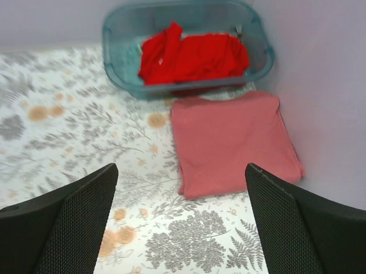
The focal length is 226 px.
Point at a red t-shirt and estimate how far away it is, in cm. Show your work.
Location: (194, 57)
Edges: (141, 56), (244, 46)
Apparent size = sqrt((244 - 141)^2 + (56 - 46)^2) = 103 px
Actual size ≈ 25.7 cm
Distance = focal length * actual size / apparent size = 226 * 25.7 / 103 = 56.4 cm
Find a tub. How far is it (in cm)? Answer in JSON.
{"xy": [188, 14], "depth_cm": 56.1}
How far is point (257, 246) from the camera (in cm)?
41.8
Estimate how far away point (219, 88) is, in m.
0.547
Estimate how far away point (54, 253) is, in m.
0.077
